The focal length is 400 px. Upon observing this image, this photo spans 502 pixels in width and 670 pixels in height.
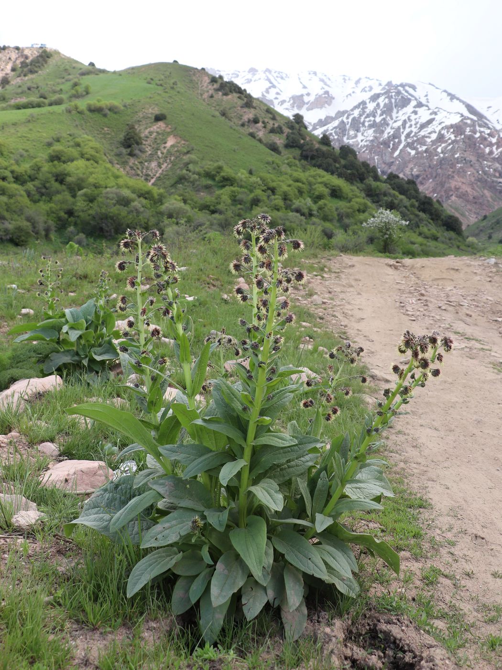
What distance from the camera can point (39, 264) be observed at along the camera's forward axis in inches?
374

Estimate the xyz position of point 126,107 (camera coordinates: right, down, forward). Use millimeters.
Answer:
(-17291, -31684, 55656)

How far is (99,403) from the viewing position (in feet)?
6.59

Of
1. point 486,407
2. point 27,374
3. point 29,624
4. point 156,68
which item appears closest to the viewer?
point 29,624

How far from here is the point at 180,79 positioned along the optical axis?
6888 centimetres

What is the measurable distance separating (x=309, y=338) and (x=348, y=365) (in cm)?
149

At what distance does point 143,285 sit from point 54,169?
124 ft

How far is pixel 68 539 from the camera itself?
2.31 meters

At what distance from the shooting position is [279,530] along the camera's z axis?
6.94 feet

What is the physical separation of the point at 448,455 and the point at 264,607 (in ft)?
10.7

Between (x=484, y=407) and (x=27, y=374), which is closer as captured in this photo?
(x=27, y=374)

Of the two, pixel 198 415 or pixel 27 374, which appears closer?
pixel 198 415

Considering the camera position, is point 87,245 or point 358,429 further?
point 87,245

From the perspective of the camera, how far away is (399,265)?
1546cm

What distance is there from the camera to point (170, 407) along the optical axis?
2.08m

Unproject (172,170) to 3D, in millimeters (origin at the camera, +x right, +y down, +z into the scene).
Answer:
(-9176, -19217, 46594)

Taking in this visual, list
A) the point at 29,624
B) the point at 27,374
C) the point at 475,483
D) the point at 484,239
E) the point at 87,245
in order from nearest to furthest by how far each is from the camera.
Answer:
the point at 29,624 → the point at 475,483 → the point at 27,374 → the point at 87,245 → the point at 484,239

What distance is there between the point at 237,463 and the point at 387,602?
126cm

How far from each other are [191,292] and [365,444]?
7.25 metres

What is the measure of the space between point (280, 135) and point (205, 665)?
59321 millimetres

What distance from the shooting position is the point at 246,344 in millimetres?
2025

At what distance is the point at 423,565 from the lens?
8.77 feet

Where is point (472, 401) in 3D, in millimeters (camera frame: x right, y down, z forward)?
(3368, 1014, 6070)
